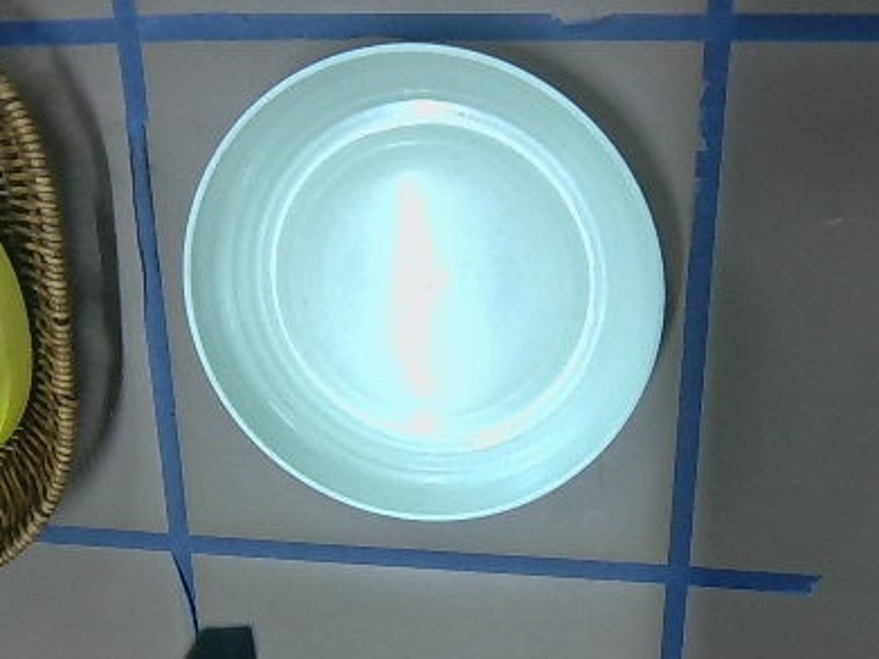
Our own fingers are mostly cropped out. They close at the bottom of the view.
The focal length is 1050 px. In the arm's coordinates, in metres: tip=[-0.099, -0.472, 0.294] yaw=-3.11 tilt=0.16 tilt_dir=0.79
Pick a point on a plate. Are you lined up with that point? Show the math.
Plate: at (423, 262)
Spot straight below the gripper: (616, 277)
Error right in the picture ≈ -0.080 m
Error up in the picture ≈ 0.004 m
Picture right, in the arm's axes = (cos(yaw), sin(yaw)) = (cos(-3.11), sin(-3.11)) = (-1.000, -0.032)
Picture up, in the arm's axes = (-sin(yaw), cos(yaw)) = (0.032, -1.000)
Move = error right × picture right + error up × picture up = -0.080 × (-1.000, -0.032) + 0.004 × (0.032, -1.000) = (0.080, -0.001) m
New position = tip + move = (-0.099, -0.472) + (0.080, -0.001) = (-0.019, -0.473) m
Length of the move = √(0.080² + (-0.001)²) = 0.080 m
Lined up (within 0.02 m)? 0.080 ≥ 0.02, so no
